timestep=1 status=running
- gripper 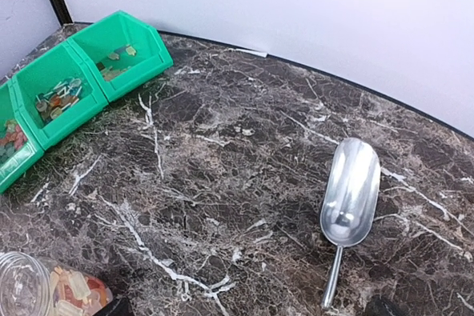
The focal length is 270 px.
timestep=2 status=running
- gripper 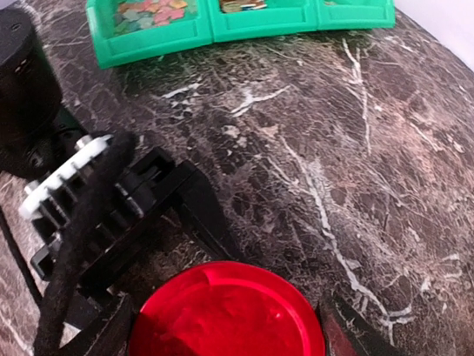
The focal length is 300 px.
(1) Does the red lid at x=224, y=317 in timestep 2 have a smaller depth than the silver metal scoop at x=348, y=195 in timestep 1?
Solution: Yes
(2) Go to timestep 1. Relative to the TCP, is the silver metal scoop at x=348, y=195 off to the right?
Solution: Yes
